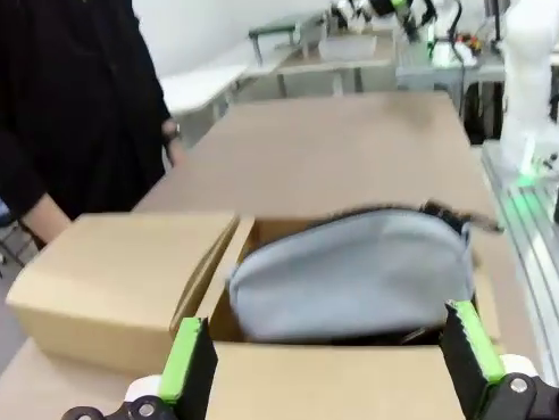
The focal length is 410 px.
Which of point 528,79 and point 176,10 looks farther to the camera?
point 176,10

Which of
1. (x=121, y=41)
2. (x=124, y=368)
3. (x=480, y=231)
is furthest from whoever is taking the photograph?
(x=121, y=41)

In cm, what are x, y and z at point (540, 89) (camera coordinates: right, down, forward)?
(55.4, -26.2, 73.3)

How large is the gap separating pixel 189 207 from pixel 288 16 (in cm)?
321.3

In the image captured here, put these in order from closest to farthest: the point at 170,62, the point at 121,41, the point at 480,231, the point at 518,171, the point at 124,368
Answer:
the point at 124,368 → the point at 480,231 → the point at 121,41 → the point at 518,171 → the point at 170,62

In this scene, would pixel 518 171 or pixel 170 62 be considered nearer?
pixel 518 171

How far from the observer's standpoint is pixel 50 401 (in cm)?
36.4

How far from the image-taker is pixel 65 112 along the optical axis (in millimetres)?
603

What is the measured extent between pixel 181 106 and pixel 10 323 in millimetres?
1339

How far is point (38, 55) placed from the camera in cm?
53.6

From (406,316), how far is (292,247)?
108mm

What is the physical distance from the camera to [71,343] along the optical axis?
38.7cm

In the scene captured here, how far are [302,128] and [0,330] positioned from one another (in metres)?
1.72

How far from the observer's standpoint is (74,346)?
38.9 centimetres

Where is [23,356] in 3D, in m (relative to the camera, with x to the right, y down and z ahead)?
(-0.324, 0.180, 0.424)

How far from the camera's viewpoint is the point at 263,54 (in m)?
2.23

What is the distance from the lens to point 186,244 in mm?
416

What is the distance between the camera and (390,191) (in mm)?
613

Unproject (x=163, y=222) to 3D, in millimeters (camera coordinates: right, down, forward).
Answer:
(-136, 14, 468)

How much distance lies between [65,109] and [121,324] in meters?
0.43

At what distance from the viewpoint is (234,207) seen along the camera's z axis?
647 mm

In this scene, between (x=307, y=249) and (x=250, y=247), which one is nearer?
(x=307, y=249)

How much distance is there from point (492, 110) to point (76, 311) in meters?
2.47
